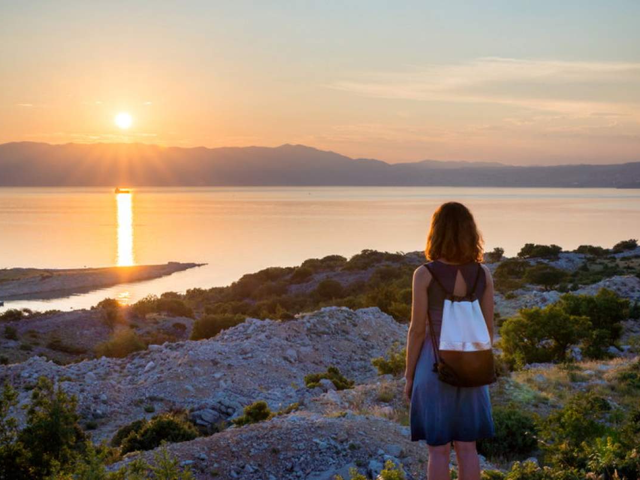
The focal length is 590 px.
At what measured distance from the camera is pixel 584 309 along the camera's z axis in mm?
18454

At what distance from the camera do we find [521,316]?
16.6 metres

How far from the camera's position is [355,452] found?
6.77 m

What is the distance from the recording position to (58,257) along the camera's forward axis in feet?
228

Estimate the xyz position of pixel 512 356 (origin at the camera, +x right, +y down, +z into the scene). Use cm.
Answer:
(479, 289, 1485)

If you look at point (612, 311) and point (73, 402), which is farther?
point (612, 311)

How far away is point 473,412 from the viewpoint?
4.13 meters

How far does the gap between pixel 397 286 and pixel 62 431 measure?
27.9 meters

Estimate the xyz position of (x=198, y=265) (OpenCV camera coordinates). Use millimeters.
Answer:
(-13314, 2821, 64318)

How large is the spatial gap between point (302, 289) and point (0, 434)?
33.6m

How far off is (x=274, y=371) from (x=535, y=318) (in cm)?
717

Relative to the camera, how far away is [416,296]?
13.3ft

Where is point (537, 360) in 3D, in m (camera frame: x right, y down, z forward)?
(5.79, 3.22, 15.94)

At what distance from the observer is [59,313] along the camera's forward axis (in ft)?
105

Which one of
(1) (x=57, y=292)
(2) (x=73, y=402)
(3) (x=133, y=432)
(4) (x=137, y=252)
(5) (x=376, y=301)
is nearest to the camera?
(2) (x=73, y=402)

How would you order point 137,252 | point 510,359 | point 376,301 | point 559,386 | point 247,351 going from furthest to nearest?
point 137,252
point 376,301
point 247,351
point 510,359
point 559,386

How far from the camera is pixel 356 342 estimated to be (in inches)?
784

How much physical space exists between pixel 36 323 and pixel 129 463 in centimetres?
2621

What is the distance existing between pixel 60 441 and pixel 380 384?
23.3 ft

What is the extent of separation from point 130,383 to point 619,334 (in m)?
15.2

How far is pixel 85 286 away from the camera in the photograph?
52317 millimetres

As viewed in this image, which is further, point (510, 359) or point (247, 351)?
point (247, 351)
